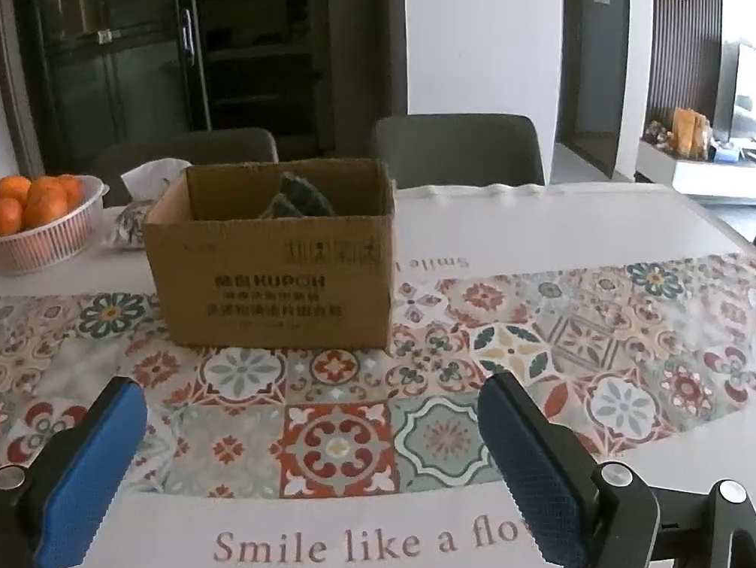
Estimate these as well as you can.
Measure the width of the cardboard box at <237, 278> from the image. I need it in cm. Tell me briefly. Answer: The width across the cardboard box at <237, 278> works out to 23.1cm.
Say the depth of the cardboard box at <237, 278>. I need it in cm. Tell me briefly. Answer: Along the camera's viewing axis, the cardboard box at <237, 278> is 43.1cm out.
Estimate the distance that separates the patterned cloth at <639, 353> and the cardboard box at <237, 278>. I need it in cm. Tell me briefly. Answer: As the crow flies, the patterned cloth at <639, 353> to the cardboard box at <237, 278> is 43.5cm.
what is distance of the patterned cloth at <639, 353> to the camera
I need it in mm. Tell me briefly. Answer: The camera is separated from the patterned cloth at <639, 353> by 404mm.
